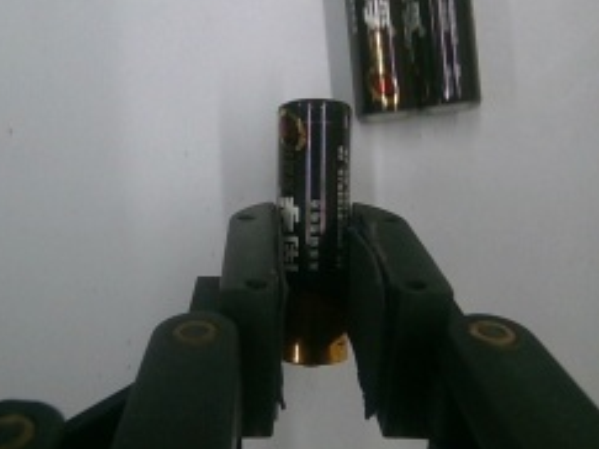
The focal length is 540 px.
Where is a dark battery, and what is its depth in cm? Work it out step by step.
Pixel: (380, 70)
Opposite edges: (348, 31), (402, 25)
Apparent span = √((402 - 348)² + (31 - 25)²) = 54 px
True span ≈ 1.2 cm
Distance = focal length · true span / apparent span = 540 · 1.2 / 54 = 12.0 cm
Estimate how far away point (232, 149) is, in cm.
13.1
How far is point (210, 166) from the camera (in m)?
0.131
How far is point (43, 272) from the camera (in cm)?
13.2
